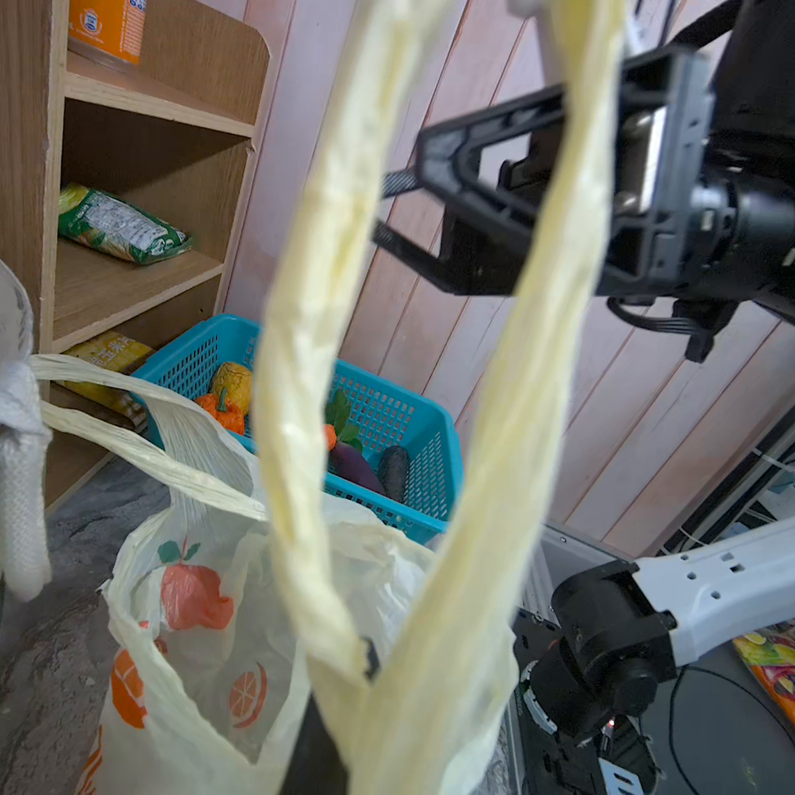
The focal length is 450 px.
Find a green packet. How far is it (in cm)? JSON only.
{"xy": [101, 222], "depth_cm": 43.1}
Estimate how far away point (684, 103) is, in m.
0.141
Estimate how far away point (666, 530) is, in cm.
68.8
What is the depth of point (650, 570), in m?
0.366
